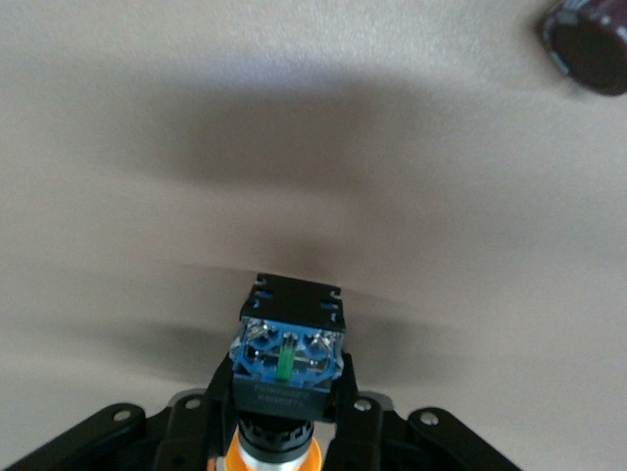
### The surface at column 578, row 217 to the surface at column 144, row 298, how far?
~16.4 centimetres

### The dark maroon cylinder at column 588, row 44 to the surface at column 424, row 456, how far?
~11.5 centimetres

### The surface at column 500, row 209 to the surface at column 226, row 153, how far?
~9.6 centimetres

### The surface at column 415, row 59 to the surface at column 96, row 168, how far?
~11.2 centimetres

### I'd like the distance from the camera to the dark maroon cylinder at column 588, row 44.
~9.5 centimetres

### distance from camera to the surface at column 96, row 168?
~13.1 centimetres

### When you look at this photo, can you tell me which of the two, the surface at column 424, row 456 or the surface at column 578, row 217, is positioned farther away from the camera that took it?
the surface at column 578, row 217

